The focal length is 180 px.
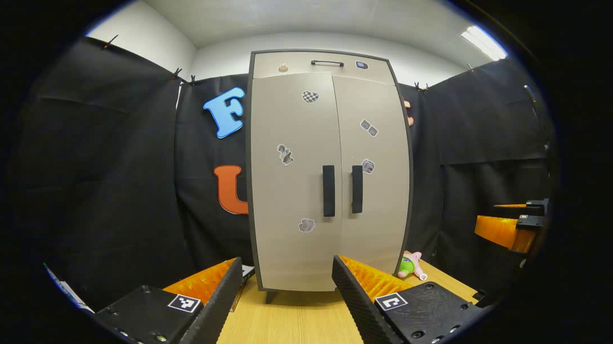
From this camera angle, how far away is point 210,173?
931mm

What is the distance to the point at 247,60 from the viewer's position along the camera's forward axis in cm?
104.6

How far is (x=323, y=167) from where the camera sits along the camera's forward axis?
45.8cm

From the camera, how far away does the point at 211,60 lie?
1.035 metres

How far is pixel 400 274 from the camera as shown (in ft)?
1.927

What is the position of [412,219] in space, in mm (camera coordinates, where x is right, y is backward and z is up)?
(692, -992, -331)

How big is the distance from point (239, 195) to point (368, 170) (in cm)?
74.3

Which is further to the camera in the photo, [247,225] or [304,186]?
[247,225]

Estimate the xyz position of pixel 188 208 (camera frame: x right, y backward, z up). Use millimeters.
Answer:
(-689, -881, -241)

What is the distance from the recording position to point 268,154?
464 mm

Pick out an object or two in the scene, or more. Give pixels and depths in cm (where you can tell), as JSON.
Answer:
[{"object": "wooden table", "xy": [292, 331]}, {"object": "beige shoe cabinet", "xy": [292, 117], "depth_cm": 46.3}]

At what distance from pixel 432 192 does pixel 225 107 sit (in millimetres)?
1454

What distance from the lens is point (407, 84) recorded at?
1040 millimetres

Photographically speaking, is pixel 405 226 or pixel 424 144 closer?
pixel 405 226

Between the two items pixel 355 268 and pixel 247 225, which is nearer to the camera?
pixel 355 268

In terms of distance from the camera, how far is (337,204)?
46.6 centimetres

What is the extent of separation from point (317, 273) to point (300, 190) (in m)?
0.295

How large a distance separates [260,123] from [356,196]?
342 mm
